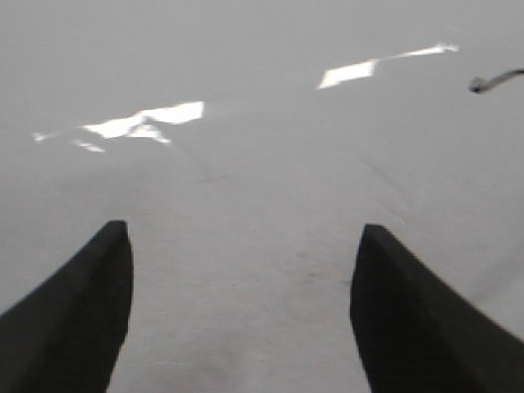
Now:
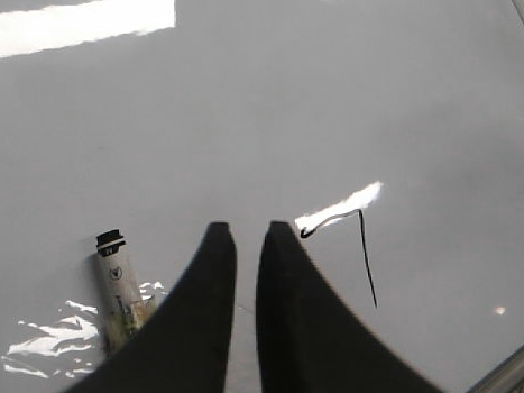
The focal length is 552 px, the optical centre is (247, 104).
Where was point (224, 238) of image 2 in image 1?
on the gripper
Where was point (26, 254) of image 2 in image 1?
[97, 43]
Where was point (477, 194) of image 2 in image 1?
out of view
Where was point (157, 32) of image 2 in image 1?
out of view
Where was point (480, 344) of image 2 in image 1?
out of view
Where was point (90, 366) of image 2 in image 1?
[172, 215]
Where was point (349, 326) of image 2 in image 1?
on the gripper
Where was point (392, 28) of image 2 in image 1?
out of view
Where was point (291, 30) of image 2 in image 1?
out of view
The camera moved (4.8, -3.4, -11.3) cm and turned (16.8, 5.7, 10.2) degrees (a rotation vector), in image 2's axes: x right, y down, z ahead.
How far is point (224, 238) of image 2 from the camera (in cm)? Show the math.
Match in image 1: it moves with the camera, so can't triangulate
Depth ≈ 10.3 cm
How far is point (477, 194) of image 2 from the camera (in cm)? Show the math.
Match in image 1: out of view, so can't triangulate
Depth ≈ 47.2 cm
